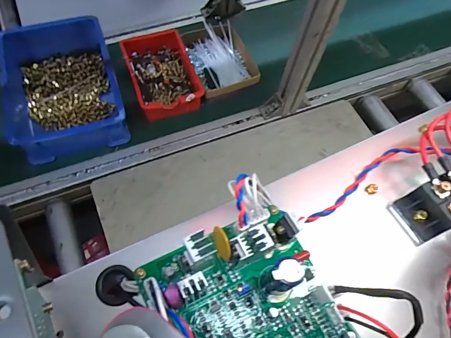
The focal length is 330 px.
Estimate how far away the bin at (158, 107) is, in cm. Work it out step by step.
Edge pixels: (151, 33), (178, 115)
Actual size ≈ 19.1 cm
Size in pixels = sqrt((178 - 151)^2 + (115 - 33)^2) = 86 px
Distance from the camera = focal length * actual size / size in pixels = 330 * 19.1 / 86 = 73.3 cm
